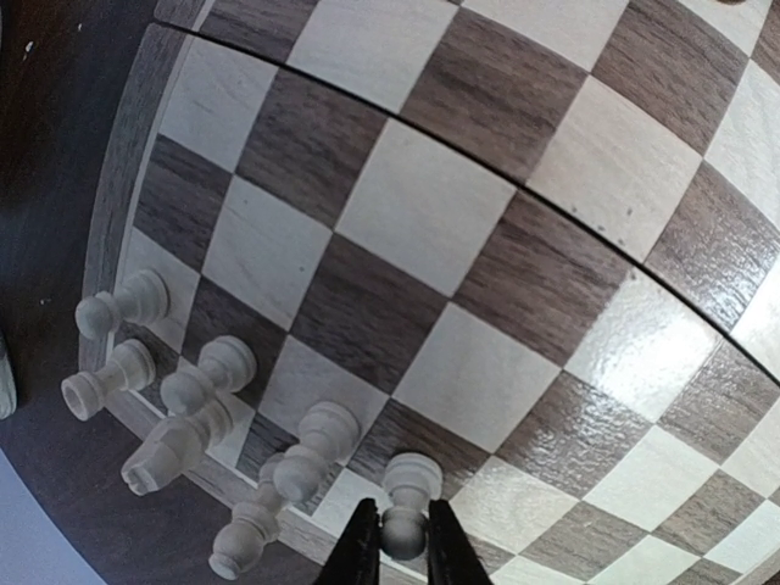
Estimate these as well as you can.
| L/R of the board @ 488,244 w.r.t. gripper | Right |
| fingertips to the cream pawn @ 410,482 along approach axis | 7 mm |
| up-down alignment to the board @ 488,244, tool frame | Up: 63 mm |
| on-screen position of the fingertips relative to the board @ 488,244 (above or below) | Below |
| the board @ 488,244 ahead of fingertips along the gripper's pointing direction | 20 mm |
